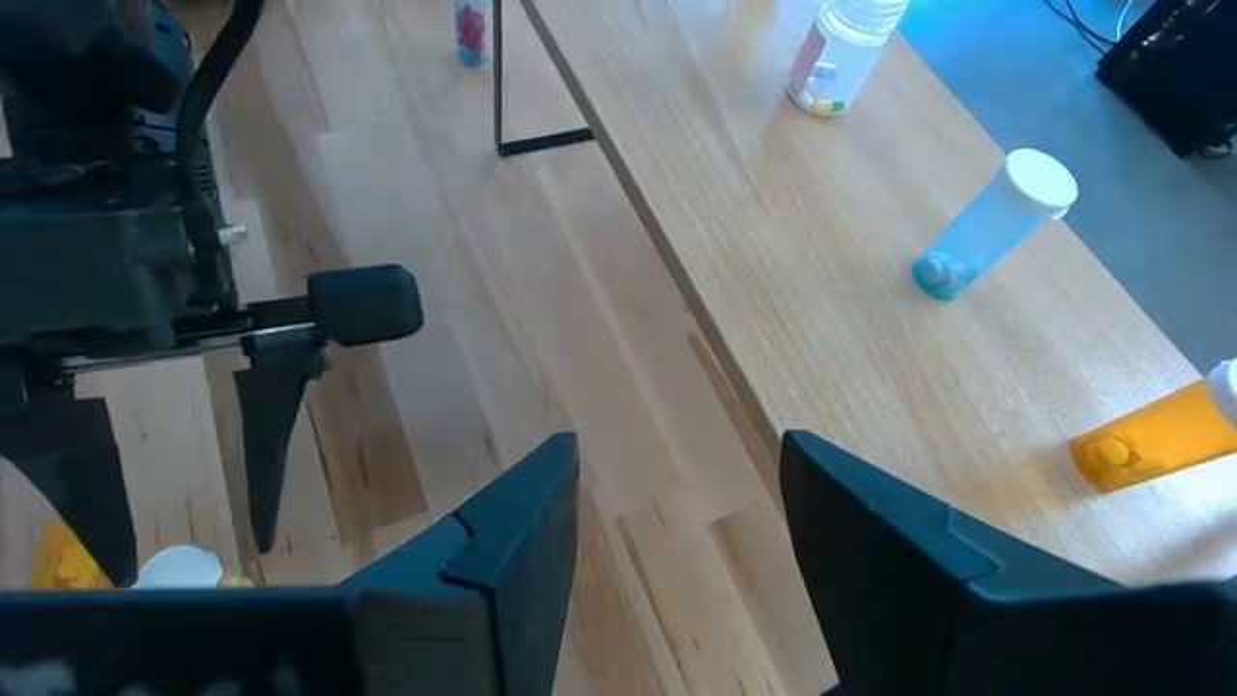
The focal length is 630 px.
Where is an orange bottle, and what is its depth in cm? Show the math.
Position in the image: (1179, 432)
Opposite edges: (1152, 405), (1184, 467)
Apparent size = √((1184 − 1152)² + (467 − 405)²) = 70 px
Physical size ≈ 2.2 cm
Distance from the camera = focal length × physical size / apparent size = 630 × 2.2 / 70 = 19.8 cm
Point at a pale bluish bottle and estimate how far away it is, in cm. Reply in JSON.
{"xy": [1029, 196], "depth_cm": 20.9}
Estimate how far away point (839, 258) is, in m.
0.259
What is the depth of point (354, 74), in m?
0.456
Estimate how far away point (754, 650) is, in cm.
31.8
